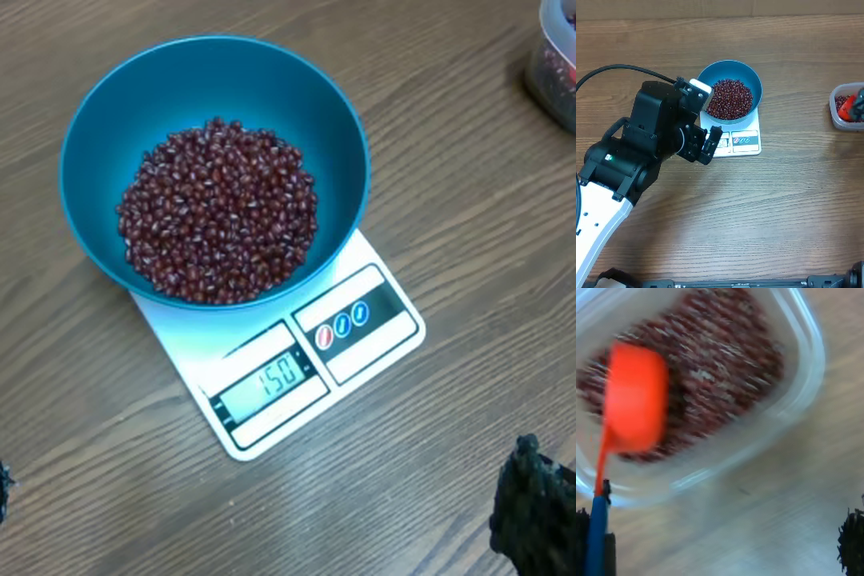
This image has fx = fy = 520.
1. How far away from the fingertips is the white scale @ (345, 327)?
250 mm, roughly.
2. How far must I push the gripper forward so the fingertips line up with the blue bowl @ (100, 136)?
Something like 244 mm.
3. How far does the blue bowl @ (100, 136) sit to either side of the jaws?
Around 94 mm to the left.
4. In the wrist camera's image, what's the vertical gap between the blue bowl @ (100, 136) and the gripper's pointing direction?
Estimate: 18 mm up.
